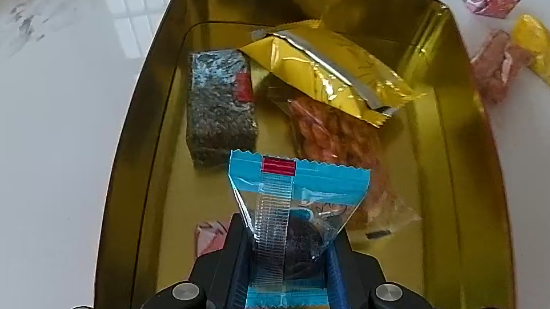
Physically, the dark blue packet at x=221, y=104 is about 3 inches in length.
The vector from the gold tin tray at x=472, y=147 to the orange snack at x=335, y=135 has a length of 3 inches.
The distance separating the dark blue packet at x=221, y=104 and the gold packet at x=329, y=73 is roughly 2 inches.
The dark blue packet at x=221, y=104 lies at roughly 7 inches from the camera.
